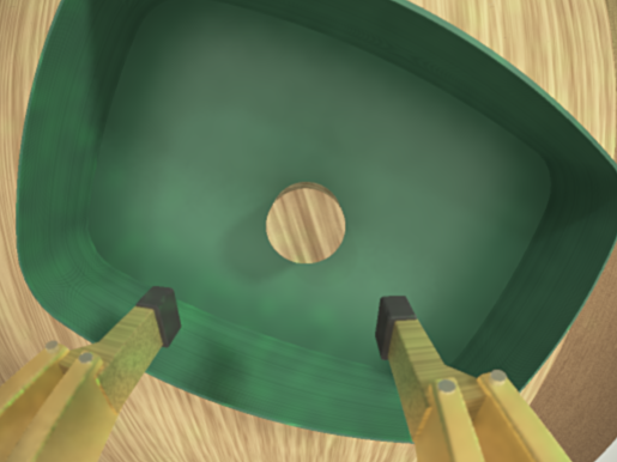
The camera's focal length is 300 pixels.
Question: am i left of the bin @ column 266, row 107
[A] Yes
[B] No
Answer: [B]

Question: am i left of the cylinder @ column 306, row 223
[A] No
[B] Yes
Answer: [B]

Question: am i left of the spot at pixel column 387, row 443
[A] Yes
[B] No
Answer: [A]

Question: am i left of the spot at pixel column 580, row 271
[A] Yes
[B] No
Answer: [A]

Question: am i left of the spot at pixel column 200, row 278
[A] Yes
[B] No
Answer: [B]

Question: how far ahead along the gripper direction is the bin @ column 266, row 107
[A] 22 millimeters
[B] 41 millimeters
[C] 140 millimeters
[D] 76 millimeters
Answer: [D]

